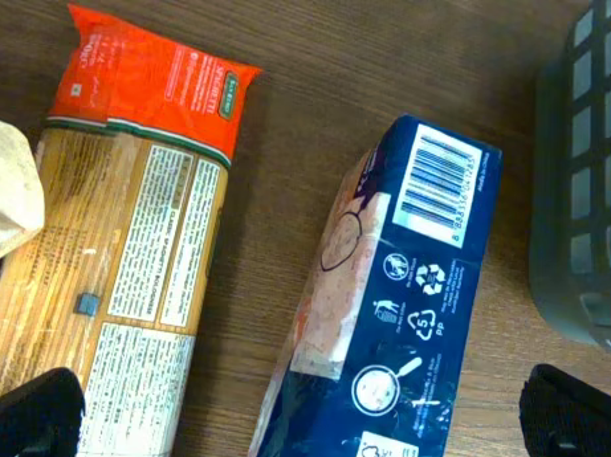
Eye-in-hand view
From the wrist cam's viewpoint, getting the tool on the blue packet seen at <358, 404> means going down.
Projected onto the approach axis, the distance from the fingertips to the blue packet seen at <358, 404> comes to 38 mm.
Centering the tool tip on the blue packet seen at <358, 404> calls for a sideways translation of 16 mm right.
